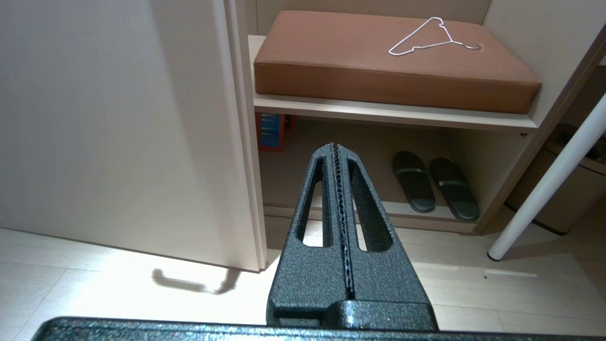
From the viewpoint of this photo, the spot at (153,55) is 48.6 cm away.
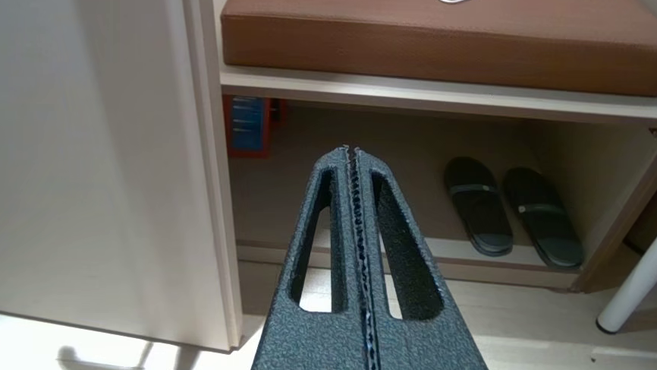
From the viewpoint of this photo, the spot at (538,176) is 112.0 cm away.
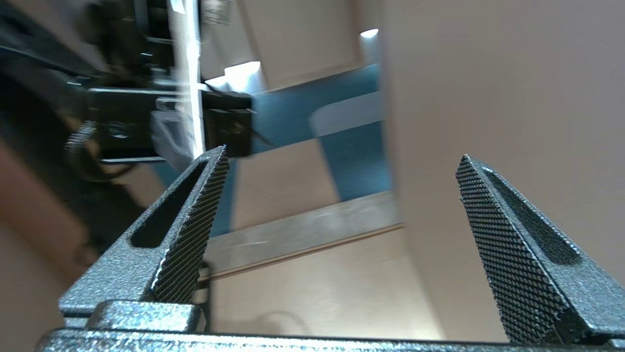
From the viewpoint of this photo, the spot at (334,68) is 297.0 cm away.
